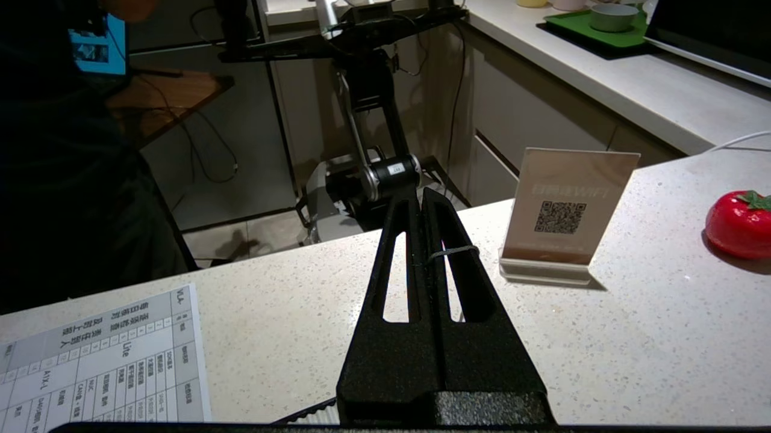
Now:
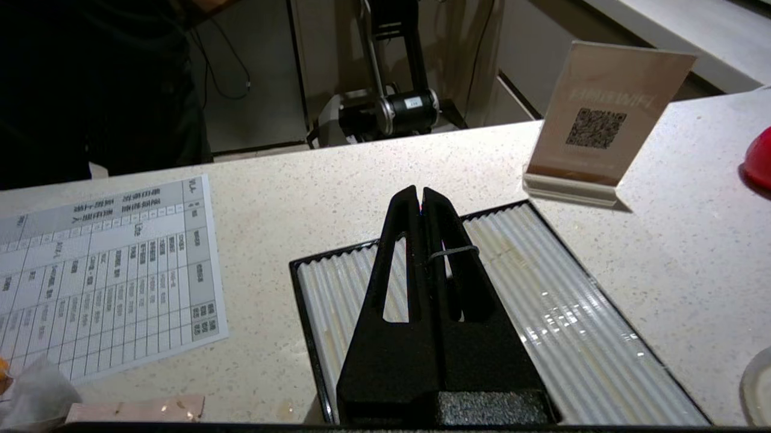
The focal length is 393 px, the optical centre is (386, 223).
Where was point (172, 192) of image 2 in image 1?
[160, 305]
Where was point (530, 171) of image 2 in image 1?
[505, 255]
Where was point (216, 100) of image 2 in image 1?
[206, 175]
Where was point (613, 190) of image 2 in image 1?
[586, 268]
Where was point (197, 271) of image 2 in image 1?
[185, 392]
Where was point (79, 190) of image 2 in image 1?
[67, 310]
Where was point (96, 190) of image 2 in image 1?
[85, 309]
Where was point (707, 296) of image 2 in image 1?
[687, 376]
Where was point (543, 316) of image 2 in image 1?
out of view
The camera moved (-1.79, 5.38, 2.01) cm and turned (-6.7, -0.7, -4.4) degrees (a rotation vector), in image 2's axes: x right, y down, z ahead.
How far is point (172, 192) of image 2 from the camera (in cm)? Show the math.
Same point in image 1: (160, 305)
Lens distortion: small
Without the rotation = (160, 305) rotated by (6.7, 0.7, 4.4) degrees = (166, 241)
Parallax in y = 241 - 192 = 49 px
Pixels from centre = 241 - 223 = 18 px
Depth = (focal length * move down - pixels from centre * move ahead) / parallax = (393 * 5.38 - 18 * 2.01) / 49 = (2114.34 - 36.18) / 49 = 2078.16 / 49 = 42.4 cm
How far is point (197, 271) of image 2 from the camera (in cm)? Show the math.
Same point in image 1: (185, 392)
Lens distortion: small
Without the rotation = (185, 392) rotated by (6.7, 0.7, 4.4) degrees = (189, 324)
Parallax in y = 324 - 271 = 53 px
Pixels from centre = 324 - 223 = 101 px
Depth = (focal length * move down - pixels from centre * move ahead) / parallax = (393 * 5.38 - 101 * 2.01) / 53 = (2114.34 - 203.01) / 53 = 1911.33 / 53 = 36.1 cm
